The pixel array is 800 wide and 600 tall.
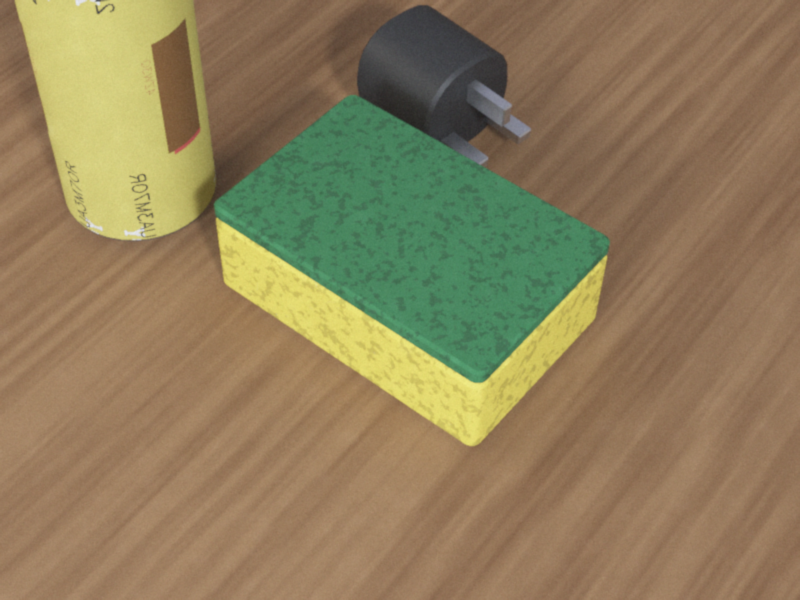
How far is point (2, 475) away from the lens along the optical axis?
40.7cm

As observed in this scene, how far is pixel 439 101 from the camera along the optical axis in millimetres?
470

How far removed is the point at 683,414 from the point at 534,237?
0.240 ft

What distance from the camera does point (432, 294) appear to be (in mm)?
404

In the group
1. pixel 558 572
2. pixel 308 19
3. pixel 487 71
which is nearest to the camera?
pixel 558 572

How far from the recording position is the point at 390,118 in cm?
45.3

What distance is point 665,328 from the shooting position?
44.7cm

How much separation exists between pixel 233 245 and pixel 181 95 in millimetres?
50

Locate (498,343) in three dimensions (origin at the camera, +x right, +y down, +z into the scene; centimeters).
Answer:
(2.9, 1.3, 39.2)

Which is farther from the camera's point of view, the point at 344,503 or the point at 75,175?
the point at 75,175

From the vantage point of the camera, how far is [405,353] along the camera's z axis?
404mm

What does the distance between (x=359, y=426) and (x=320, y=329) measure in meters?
0.034

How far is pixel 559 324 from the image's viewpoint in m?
0.419

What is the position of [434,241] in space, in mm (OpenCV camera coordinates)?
(11, -18, 418)

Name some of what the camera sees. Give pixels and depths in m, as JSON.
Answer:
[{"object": "charger", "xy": [438, 80], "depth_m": 0.469}]

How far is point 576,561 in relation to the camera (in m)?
0.391

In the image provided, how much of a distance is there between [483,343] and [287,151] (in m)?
0.100

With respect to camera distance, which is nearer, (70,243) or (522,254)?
(522,254)
